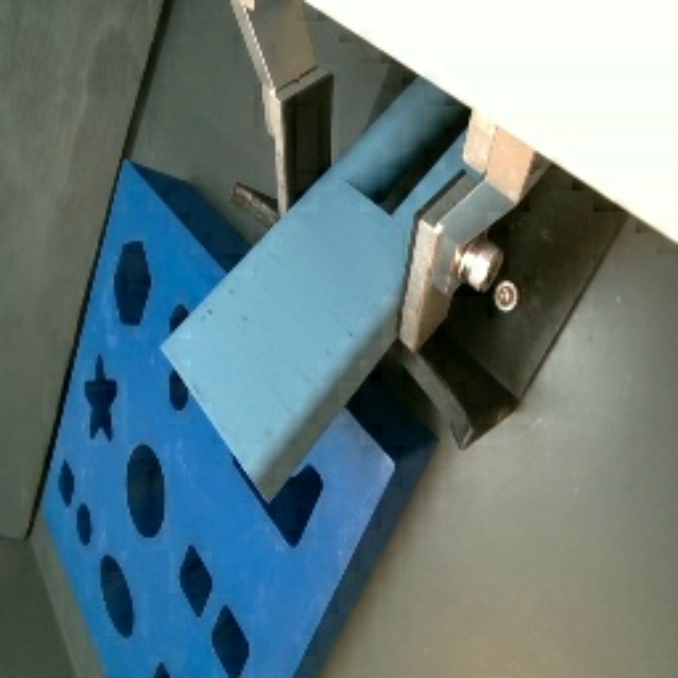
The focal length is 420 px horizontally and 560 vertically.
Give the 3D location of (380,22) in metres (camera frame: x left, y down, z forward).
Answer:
(-0.010, -0.047, 0.081)

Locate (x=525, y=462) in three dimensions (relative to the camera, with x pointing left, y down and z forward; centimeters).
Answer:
(-8.4, 3.9, 17.9)

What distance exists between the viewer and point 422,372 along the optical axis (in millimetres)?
140

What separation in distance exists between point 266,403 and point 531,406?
11.8 cm

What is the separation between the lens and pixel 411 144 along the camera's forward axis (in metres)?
0.159

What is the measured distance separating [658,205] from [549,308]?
114 mm

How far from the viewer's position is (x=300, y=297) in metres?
0.139

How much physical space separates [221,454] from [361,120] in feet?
0.501

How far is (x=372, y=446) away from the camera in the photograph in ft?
0.541

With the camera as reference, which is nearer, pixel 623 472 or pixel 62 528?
pixel 623 472

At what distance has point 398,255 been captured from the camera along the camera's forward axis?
0.142 meters

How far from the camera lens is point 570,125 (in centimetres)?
6.4

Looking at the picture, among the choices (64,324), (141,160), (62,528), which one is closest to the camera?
(62,528)

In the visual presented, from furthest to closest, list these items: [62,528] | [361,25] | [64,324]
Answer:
[64,324] → [62,528] → [361,25]

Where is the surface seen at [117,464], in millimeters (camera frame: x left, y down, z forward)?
(140, 60, 270)

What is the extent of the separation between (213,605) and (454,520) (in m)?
0.129

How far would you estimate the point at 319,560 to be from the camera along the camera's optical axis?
0.587 ft

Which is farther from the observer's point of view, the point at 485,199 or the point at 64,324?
the point at 64,324

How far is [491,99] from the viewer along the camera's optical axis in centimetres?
7.2

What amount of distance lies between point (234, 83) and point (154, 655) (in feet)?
0.913

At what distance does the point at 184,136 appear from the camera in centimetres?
31.1

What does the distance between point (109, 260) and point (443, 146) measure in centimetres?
21.9

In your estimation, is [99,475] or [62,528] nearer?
[99,475]
